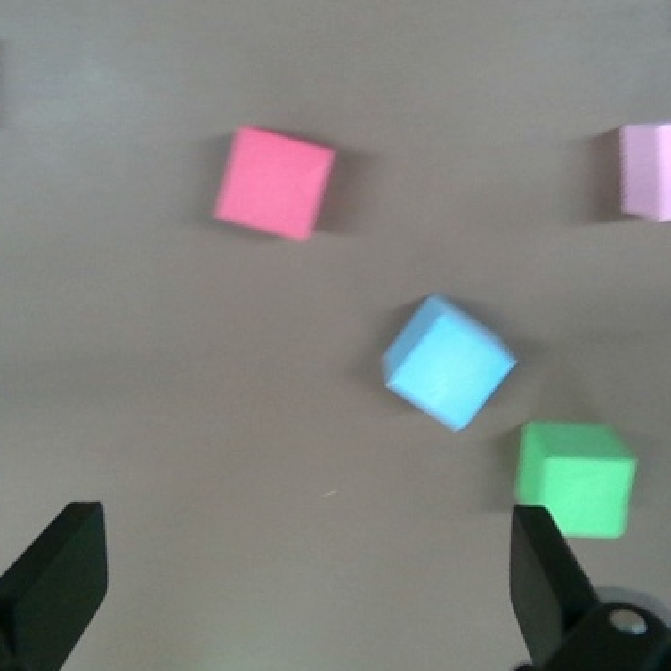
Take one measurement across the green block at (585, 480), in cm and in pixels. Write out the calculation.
True size: about 8.8 cm
Endpoints: (515, 473), (632, 485)
Size in the image = sqrt((632 - 515)^2 + (485 - 473)^2) = 118 px
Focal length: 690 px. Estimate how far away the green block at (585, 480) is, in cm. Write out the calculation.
Distance = focal length * true size / size in the image = 690 * 8.8 / 118 = 51.5 cm
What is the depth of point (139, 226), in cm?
50.0
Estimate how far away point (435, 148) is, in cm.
48.8
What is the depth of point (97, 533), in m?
0.145
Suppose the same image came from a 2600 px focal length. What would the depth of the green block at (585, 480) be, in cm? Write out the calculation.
Distance = focal length * true size / size in the image = 2600 * 8.8 / 118 = 193.9 cm
